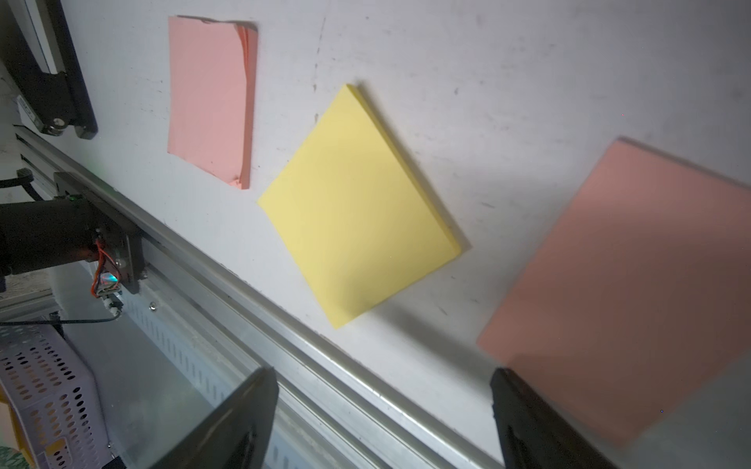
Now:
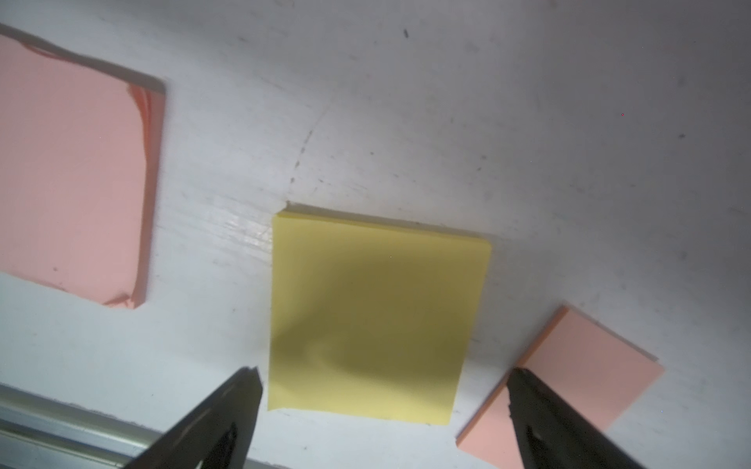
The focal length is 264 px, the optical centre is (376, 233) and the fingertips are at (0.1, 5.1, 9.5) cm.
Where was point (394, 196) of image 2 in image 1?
[390, 52]
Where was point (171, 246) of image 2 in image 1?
[258, 141]
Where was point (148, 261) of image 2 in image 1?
[250, 156]
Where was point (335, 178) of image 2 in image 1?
[343, 52]
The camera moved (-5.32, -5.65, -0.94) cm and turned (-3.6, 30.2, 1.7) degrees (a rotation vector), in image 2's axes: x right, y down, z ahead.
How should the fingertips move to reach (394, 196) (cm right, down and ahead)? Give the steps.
Match in image 1: (390, 52)
Lens distortion: small
Corrected for the turn = (390, 52) rotated by (3.6, -30.2, -1.7) degrees = (230, 2)
Shift in y = 2 - 196 = -194 px
Pixels from centre = 2 - 233 = -231 px
Depth = (focal length * move down - pixels from centre * move ahead) / shift = (264 * (-5.65) - (-231) * (-0.94)) / (-194) = (-1491.6 - 217.14) / (-194) = -1708.74 / (-194) = 8.8 cm
Right of the camera = (x - centre x) * depth / focal length = (394 - 376) * 8.8 / 264 = 0.6 cm
Down from the camera = (y - centre y) * depth / focal length = (196 - 233) * 8.8 / 264 = -1.2 cm
From the fingertips = (right, down, depth) - fingertips = (0.6, -1.2, 8.8) - (0.1, 5.1, 9.5) = (0.5, -6.3, -0.7) cm
Between the fingers? no
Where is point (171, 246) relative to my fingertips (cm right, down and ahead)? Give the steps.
Match in image 1: (258, 141)
Lens distortion: small
Corrected for the turn = (258, 141) rotated by (3.6, -30.2, -1.7) degrees = (-8, 70)
Shift in x = -8 - 171 = -179 px
Pixels from centre = -8 - 376 = -384 px
Depth = (focal length * move right - pixels from centre * move ahead) / shift = (264 * (-5.32) - (-384) * (-0.94)) / (-179) = (-1404.48 - 360.96) / (-179) = -1765.44 / (-179) = 9.9 cm
Right of the camera = (x - centre x) * depth / focal length = (171 - 376) * 9.9 / 264 = -7.7 cm
Down from the camera = (y - centre y) * depth / focal length = (246 - 233) * 9.9 / 264 = 0.5 cm
From the fingertips = (right, down, depth) - fingertips = (-7.7, 0.5, 9.9) - (0.1, 5.1, 9.5) = (-7.8, -4.6, 0.4) cm
Between the fingers? no
